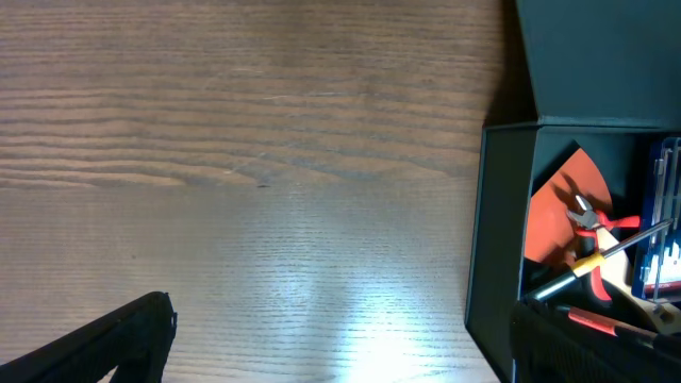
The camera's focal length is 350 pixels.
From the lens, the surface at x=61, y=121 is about 28.0 cm away.
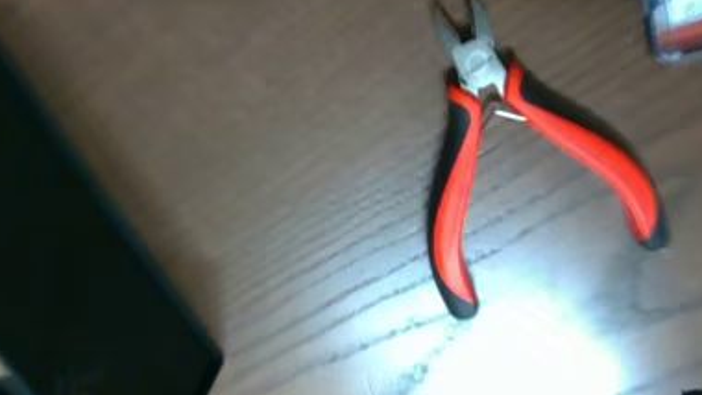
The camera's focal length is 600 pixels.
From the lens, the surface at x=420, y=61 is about 20.1 cm away.
